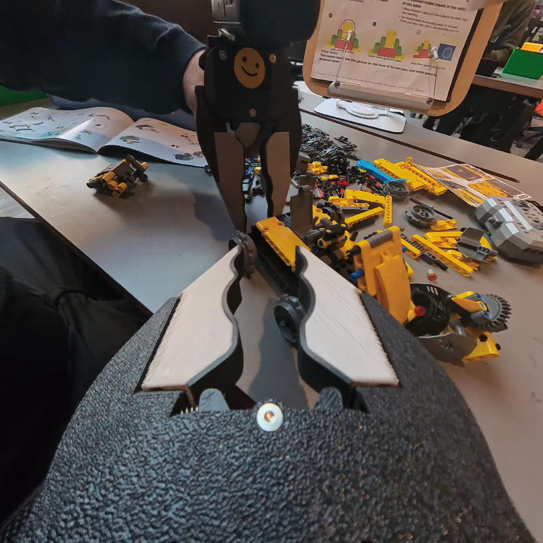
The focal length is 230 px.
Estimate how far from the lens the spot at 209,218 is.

0.272 metres.

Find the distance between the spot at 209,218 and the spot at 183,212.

0.034 metres.

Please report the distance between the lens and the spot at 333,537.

0.037 metres.

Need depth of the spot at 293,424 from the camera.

0.051 metres.

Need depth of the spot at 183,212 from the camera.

0.275 metres.

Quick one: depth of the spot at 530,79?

1.261 metres.

